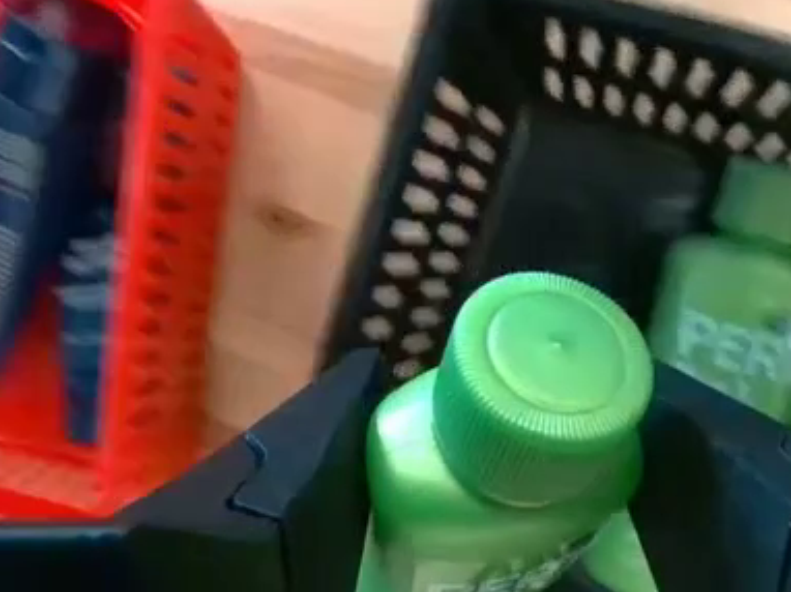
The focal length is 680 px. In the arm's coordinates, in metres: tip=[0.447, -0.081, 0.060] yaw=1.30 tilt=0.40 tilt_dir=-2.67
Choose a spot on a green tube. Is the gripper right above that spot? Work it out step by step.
Green tube: pixel (518, 444)
Spot straight below the gripper: (507, 384)
Error right in the picture ≈ 0.007 m
Error up in the picture ≈ 0.000 m
Picture right, in the arm's axes = (cos(yaw), sin(yaw)) = (cos(1.30), sin(1.30)) = (0.267, 0.964)
Picture up, in the arm's axes = (-sin(yaw), cos(yaw)) = (-0.964, 0.267)
Move = error right * picture right + error up * picture up = 0.007 * (0.267, 0.964) + 0.000 * (-0.964, 0.267) = (0.002, 0.007) m
New position = tip + move = (0.447, -0.081) + (0.002, 0.007) = (0.449, -0.074) m
Distance to move = sqrt(0.002^2 + 0.007^2) = 0.007 m
Lined up (within 0.02 m)? 0.007 < 0.02, so yes
